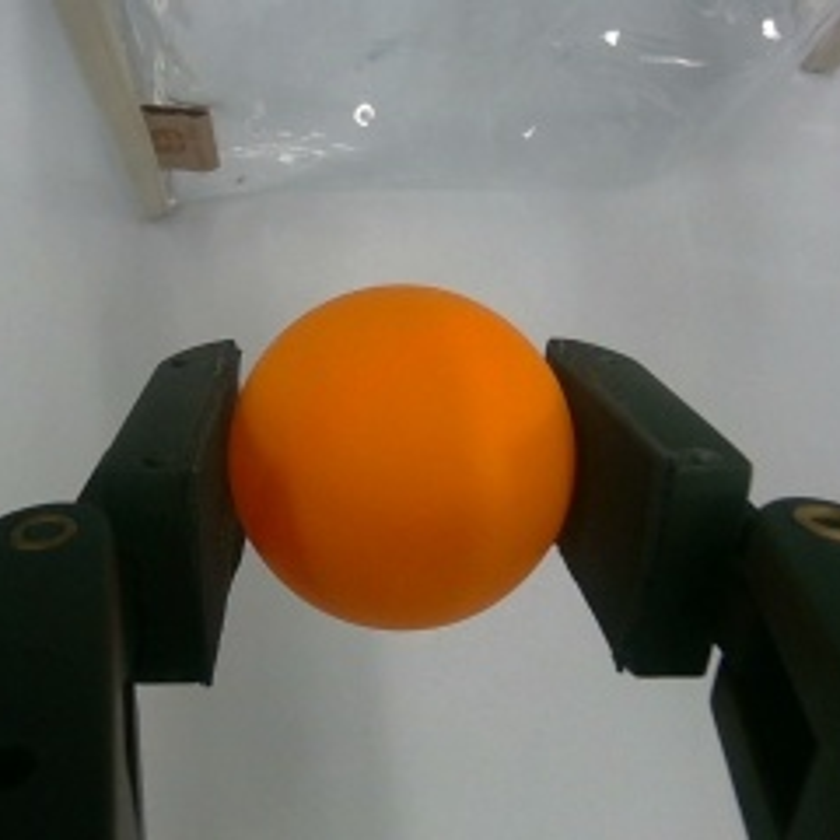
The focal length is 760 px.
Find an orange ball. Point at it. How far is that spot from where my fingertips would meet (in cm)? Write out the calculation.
Where the fingertips would meet: pixel (398, 463), depth ≈ 11.2 cm
Orange ball: pixel (404, 453), depth ≈ 8.6 cm
Forward = object depth − fingertip depth = 8.6 − 11.2 = -2.6 cm
Right of the fingertips ≈ -0.1 cm
Down from the fingertips ≈ -0.3 cm
Distance = √(forward² + right² + down²) = √((-2.6)² + (-0.1)² + (-0.3)²) = 2.6 cm
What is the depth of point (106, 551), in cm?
7.0
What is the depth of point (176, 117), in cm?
19.8
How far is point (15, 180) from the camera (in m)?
0.258
